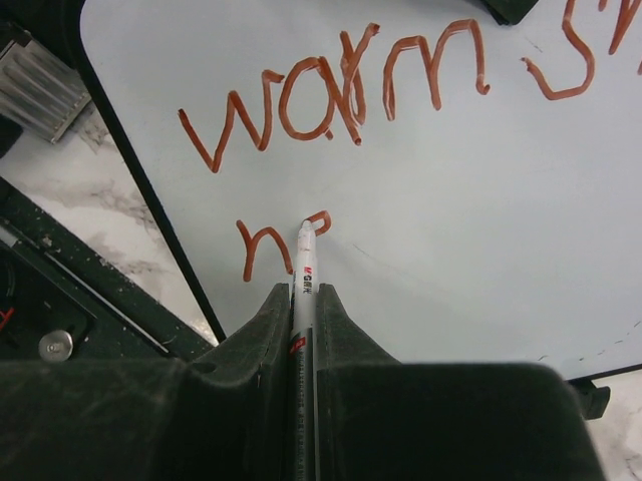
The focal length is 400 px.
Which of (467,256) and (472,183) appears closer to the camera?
(472,183)

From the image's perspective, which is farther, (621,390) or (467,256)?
(621,390)

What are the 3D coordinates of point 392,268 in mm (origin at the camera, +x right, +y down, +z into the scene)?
(34, 12, 193)

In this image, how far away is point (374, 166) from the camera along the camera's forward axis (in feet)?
0.533

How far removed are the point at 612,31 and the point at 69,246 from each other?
15.85 inches

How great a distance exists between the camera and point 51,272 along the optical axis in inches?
13.51

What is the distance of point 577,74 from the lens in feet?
0.496

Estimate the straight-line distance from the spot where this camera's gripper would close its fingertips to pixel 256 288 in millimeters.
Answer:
49

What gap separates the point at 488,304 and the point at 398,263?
0.205ft

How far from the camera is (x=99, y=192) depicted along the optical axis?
35.9cm

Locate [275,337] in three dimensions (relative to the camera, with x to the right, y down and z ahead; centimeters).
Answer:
(-1.1, 2.2, 9.2)

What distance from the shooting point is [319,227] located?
176mm

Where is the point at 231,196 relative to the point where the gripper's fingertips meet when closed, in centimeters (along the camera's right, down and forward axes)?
(-3.2, -3.9, 1.3)

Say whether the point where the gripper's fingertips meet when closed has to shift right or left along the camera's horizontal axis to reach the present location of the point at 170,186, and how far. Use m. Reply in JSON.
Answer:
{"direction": "left", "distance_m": 0.055}

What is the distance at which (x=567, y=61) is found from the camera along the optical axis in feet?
0.485

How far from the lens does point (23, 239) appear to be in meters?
0.354

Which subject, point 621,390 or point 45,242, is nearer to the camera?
point 621,390

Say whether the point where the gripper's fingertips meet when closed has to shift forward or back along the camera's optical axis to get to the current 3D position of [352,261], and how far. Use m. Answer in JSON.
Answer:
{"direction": "forward", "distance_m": 0.039}

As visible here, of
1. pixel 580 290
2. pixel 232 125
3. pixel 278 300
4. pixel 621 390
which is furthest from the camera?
pixel 621 390

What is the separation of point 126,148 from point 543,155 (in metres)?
0.170

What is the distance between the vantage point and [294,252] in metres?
0.181

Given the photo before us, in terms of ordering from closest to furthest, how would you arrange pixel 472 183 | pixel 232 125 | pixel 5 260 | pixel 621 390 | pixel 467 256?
pixel 232 125 < pixel 472 183 < pixel 467 256 < pixel 621 390 < pixel 5 260

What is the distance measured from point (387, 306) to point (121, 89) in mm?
153

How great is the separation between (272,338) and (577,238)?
0.579 feet

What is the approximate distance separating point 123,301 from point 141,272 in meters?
0.029

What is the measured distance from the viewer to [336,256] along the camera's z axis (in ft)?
0.608

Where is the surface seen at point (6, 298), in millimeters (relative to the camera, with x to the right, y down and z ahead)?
(-274, 48, 336)
